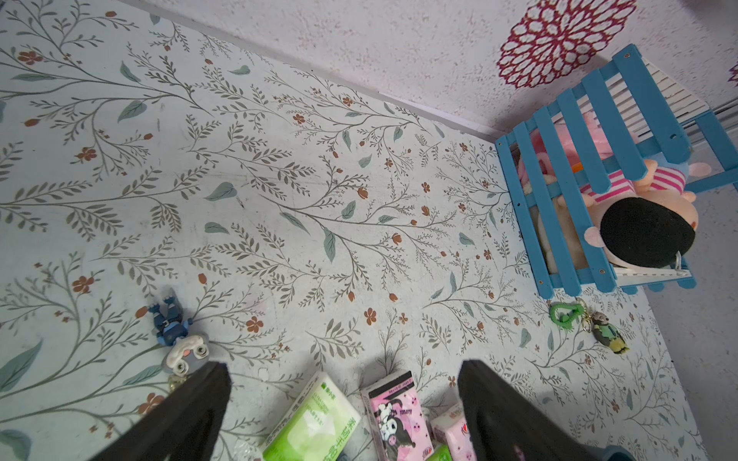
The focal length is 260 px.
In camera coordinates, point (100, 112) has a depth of 26 centimetres.
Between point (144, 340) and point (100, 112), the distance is 22 centimetres.
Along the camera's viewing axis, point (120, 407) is 20 centimetres out.
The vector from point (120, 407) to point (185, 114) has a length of 27 centimetres.
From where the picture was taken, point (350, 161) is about 37 centimetres away.
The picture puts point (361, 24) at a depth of 38 centimetres.
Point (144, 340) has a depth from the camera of 22 centimetres.
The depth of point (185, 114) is 30 centimetres.
